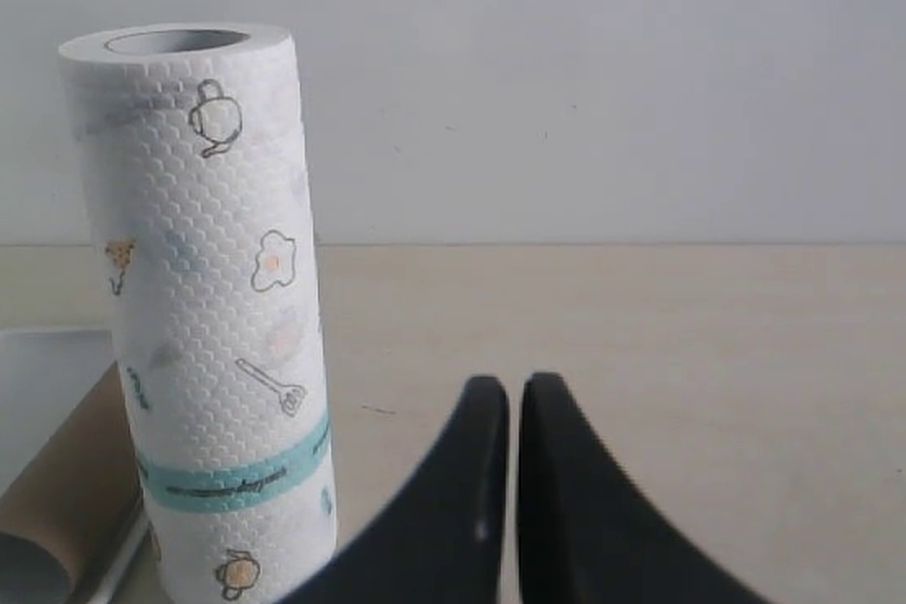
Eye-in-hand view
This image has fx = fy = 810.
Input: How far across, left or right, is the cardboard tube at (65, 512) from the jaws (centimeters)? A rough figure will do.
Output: 20 cm left
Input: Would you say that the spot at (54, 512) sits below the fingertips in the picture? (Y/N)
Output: Y
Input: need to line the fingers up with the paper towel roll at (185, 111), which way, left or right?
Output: Left
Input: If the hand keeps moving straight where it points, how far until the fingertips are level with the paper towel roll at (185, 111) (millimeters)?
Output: ~175 mm
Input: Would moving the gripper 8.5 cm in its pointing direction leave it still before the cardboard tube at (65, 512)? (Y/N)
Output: Y
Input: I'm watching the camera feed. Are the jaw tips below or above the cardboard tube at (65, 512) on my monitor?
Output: Above
